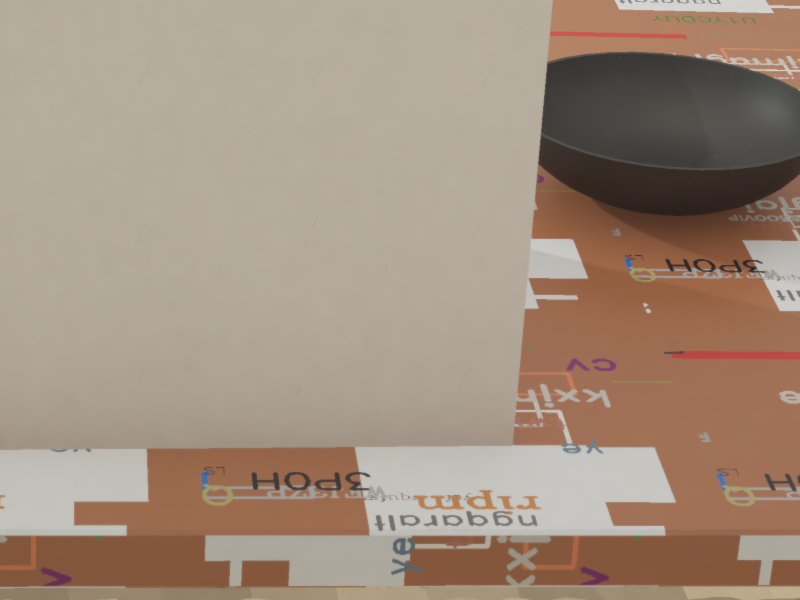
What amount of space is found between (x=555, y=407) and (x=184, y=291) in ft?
0.672

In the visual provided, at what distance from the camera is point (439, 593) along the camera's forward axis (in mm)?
2780

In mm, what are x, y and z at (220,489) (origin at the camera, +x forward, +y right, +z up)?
(1179, -81, -86)

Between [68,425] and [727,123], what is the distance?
0.540 meters

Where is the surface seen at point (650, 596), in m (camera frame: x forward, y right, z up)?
(2.801, 0.269, -0.318)

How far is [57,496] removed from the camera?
45.85 inches

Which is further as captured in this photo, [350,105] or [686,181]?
[686,181]

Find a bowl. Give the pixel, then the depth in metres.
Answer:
(668, 131), 1.582 metres

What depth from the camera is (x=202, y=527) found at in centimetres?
114.8

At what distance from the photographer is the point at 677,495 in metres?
1.200

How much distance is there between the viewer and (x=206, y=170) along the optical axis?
1153 mm

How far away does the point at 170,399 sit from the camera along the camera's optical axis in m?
1.200

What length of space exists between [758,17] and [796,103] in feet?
0.936

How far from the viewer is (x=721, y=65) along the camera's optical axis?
158.3 centimetres

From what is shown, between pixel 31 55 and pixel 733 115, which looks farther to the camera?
pixel 733 115

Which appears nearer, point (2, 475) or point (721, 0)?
point (2, 475)

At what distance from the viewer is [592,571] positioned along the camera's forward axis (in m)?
1.174

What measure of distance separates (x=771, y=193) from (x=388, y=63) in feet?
1.307
